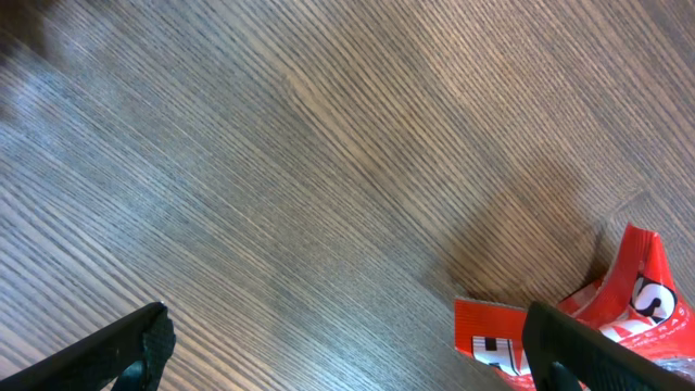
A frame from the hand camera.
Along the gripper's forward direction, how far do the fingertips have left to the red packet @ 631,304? 46 mm.
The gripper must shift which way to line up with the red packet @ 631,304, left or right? Easy: right.
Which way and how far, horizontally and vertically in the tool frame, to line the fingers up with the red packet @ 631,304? It's 125 mm right and 38 mm down in the gripper's frame.
